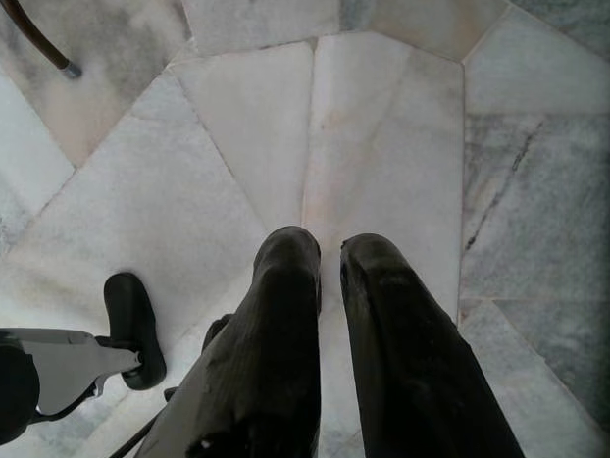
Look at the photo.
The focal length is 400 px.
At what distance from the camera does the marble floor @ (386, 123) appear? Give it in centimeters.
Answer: Approximately 63.4 centimeters.
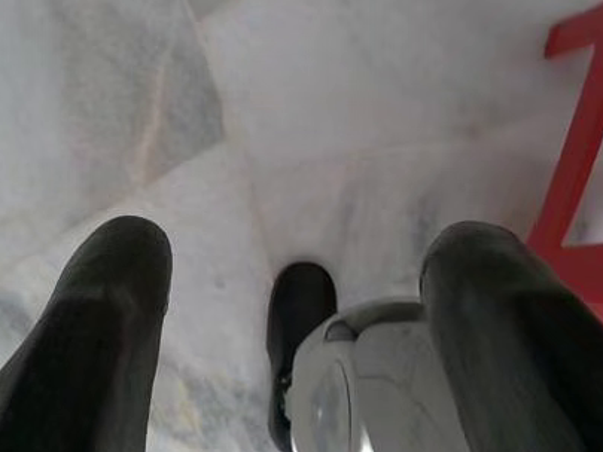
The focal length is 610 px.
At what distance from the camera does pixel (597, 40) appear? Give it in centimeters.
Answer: Approximately 58.2 centimeters.
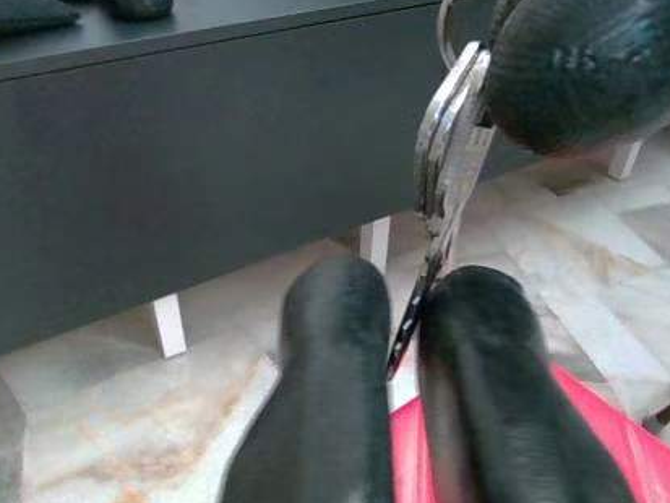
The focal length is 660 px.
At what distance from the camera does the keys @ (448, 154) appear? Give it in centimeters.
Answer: Approximately 9.7 centimeters.
